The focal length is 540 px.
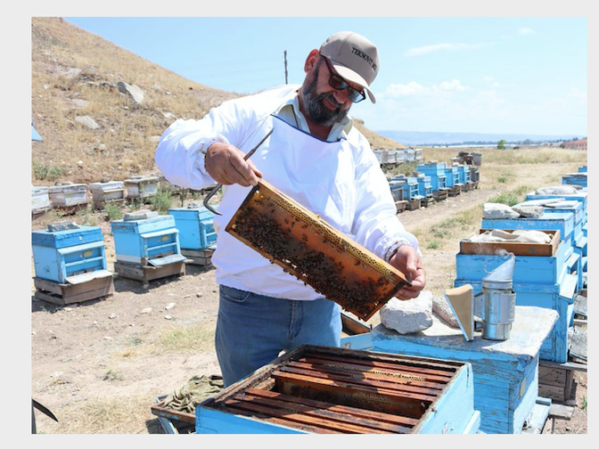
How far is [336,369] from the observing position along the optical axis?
184cm

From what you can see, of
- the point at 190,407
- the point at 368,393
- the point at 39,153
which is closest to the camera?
the point at 368,393

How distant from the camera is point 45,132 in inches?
766

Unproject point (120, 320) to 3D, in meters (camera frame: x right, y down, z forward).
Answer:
(-2.17, 1.16, 6.65)

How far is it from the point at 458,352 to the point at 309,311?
1140mm

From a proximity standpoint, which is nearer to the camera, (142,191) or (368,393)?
(368,393)

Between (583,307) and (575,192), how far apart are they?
85.7 inches

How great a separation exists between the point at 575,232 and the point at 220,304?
4.57m

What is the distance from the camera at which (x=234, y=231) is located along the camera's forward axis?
190 centimetres

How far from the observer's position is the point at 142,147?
2019 centimetres

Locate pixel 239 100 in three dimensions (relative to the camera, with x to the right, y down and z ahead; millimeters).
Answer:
(-239, -495, 2171)

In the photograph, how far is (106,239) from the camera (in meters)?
10.2

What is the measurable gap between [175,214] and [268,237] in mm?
6817

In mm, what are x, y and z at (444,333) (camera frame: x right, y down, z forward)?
(828, 624, 3085)

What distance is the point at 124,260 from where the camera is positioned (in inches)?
312

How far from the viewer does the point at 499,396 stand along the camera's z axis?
2.86 metres

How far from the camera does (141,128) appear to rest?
22.1 m

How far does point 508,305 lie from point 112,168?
668 inches

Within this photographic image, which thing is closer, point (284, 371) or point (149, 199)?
point (284, 371)

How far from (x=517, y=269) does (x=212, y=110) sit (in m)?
2.99

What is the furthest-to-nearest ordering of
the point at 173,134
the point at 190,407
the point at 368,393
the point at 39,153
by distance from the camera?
the point at 39,153
the point at 190,407
the point at 173,134
the point at 368,393

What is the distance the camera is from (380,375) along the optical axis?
5.80ft

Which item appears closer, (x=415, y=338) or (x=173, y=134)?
(x=173, y=134)
